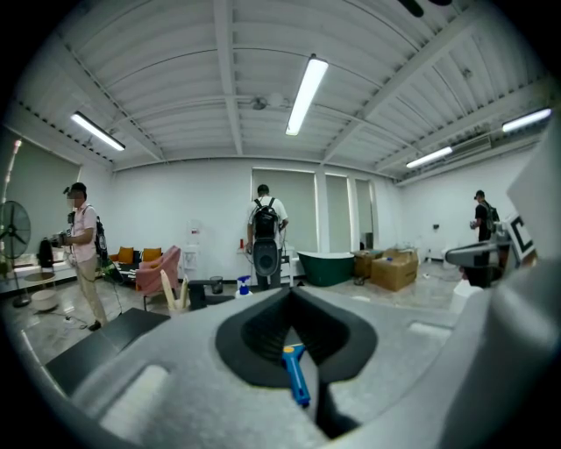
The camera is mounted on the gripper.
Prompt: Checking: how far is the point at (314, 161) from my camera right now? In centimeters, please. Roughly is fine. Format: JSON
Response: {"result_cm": 308}

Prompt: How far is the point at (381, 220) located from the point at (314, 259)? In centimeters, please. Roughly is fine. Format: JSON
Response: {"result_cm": 262}

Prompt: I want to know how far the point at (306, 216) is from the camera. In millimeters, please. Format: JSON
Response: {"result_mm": 3048}

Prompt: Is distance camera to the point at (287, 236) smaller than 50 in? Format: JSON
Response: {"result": false}

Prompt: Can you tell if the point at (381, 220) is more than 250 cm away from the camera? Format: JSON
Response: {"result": true}

